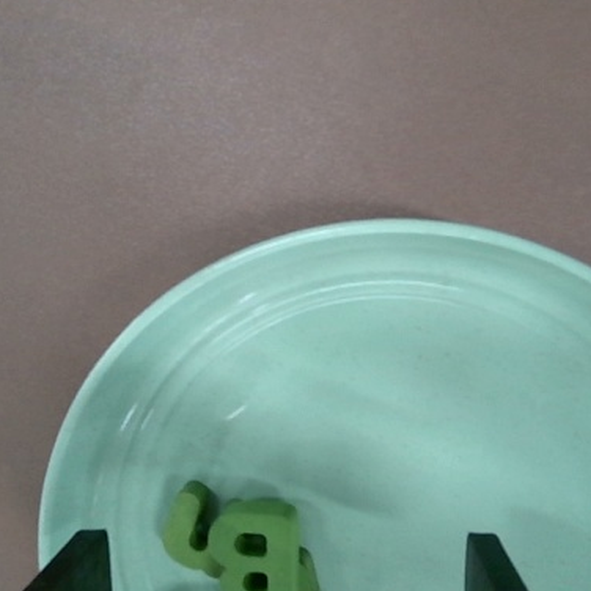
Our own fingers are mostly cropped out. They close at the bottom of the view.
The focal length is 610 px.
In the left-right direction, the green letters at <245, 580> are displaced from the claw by 1.3 centimetres to the left.
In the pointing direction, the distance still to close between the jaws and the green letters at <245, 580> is 1.3 centimetres.
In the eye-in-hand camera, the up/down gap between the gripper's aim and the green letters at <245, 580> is 1.1 centimetres down.
